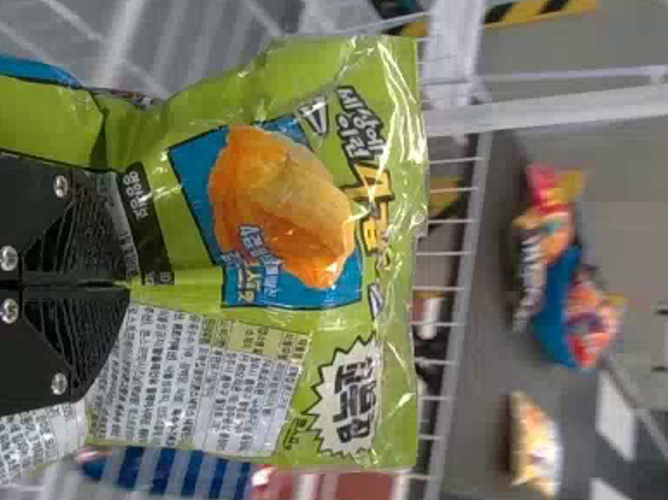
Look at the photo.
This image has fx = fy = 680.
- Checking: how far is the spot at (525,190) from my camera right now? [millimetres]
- 1518 millimetres
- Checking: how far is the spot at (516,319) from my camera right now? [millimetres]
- 1429 millimetres
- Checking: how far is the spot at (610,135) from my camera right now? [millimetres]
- 1774 millimetres
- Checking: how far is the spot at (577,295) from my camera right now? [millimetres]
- 1561 millimetres
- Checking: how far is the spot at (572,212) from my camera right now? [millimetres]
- 1626 millimetres
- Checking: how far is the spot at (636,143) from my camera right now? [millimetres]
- 1732 millimetres
